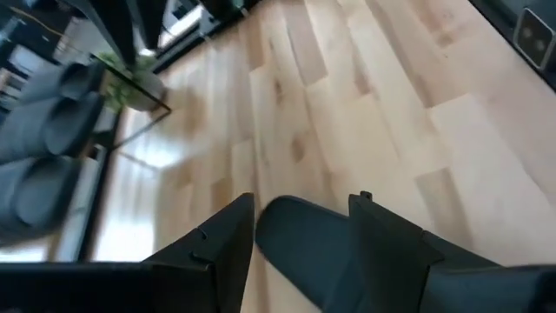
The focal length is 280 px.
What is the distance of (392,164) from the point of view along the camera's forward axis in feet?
1.004

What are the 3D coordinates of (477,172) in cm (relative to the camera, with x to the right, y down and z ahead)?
(18.4, 1.3, 25.9)

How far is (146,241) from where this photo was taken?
477mm

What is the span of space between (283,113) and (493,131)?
26.2 centimetres

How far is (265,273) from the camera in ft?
1.091

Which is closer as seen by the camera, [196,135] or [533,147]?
[533,147]

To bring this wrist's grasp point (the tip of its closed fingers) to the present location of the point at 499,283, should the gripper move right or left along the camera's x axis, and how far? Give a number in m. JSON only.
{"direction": "right", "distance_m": 0.022}

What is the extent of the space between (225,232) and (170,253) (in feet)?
0.049

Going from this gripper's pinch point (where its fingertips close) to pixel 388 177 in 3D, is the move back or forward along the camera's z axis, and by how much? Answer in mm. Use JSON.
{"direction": "forward", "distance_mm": 192}

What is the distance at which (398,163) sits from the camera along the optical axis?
11.93 inches

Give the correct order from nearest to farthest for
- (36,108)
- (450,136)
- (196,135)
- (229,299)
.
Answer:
1. (229,299)
2. (450,136)
3. (36,108)
4. (196,135)

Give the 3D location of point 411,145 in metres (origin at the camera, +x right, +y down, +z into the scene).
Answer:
(0.142, -0.014, 0.304)

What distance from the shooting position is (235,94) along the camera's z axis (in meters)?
0.520

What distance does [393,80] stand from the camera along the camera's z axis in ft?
1.153

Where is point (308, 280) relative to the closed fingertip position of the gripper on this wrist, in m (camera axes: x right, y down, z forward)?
(0.018, 0.101, 0.167)

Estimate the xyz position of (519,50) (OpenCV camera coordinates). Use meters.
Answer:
(0.239, -0.108, 0.278)

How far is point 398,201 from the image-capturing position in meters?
0.286

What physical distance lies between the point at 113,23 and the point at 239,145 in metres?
0.247

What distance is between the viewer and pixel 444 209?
0.261 m

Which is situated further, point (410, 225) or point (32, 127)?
point (32, 127)

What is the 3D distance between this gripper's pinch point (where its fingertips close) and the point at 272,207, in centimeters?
22.4

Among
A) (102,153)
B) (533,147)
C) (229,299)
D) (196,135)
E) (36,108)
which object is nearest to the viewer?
(229,299)

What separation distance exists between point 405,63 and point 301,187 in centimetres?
20.4

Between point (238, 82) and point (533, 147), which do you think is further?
point (238, 82)

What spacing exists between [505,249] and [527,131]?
0.110 m

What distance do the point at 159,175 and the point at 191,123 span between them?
0.117 m

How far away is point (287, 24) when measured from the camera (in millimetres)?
530
